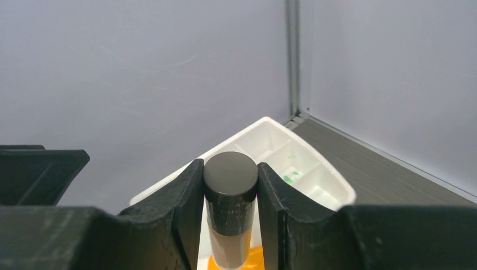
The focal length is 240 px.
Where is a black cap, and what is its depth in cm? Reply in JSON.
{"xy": [230, 170], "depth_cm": 12.8}
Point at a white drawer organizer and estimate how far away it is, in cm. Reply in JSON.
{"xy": [265, 140], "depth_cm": 38.8}
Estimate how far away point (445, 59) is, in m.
0.430
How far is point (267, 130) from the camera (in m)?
0.378
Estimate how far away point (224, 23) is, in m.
0.534
